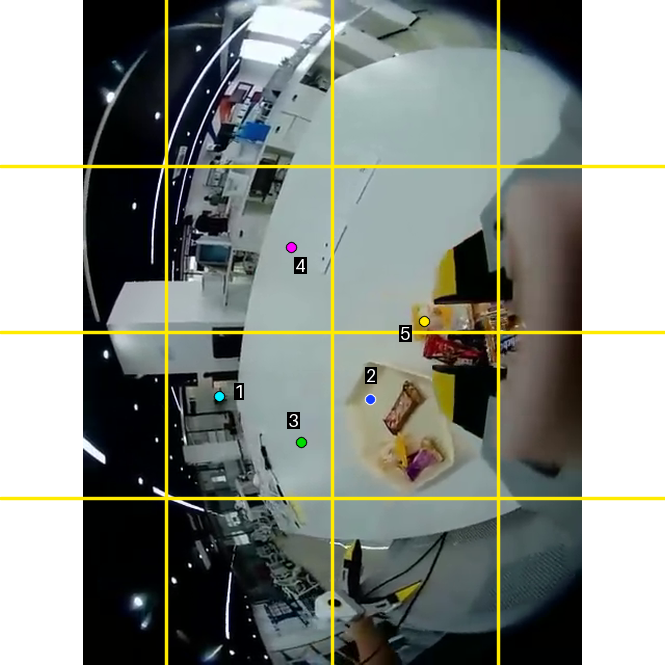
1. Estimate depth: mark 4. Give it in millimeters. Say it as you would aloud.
six hundred fifty-six millimetres
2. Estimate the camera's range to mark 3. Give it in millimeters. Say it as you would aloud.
six hundred twenty millimetres
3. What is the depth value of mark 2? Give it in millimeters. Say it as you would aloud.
three hundred sixty-five millimetres
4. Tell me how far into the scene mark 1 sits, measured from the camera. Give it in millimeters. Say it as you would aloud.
six thousand one hundred twenty-four millimetres
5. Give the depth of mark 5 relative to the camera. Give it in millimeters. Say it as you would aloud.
two hundred seventy millimetres
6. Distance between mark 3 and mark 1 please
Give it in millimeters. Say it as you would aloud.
six thousand eight hundred ten millimetres
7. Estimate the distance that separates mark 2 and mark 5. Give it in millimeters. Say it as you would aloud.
one hundred seventy millimetres
